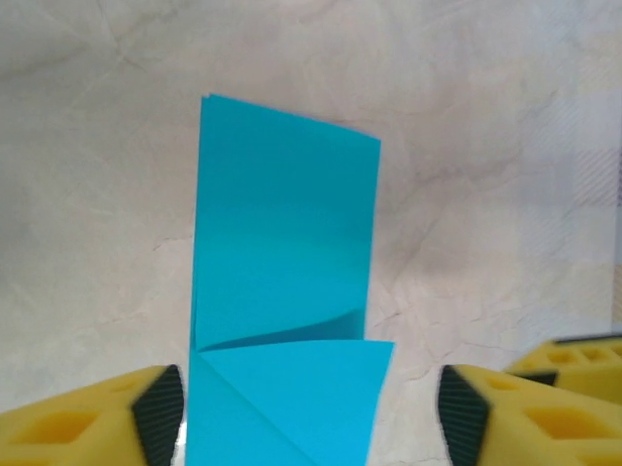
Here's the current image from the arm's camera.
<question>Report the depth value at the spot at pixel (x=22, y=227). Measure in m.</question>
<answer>0.116 metres.</answer>
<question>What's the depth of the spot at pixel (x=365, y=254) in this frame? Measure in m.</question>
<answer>0.215 metres.</answer>
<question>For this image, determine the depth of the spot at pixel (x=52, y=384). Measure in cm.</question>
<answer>12.3 centimetres.</answer>
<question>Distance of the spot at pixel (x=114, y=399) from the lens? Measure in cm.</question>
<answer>7.2 centimetres.</answer>
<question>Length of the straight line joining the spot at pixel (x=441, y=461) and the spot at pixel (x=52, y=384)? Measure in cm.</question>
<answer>25.8 centimetres.</answer>
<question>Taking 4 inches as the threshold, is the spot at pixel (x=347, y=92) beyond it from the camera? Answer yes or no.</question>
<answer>Yes.</answer>
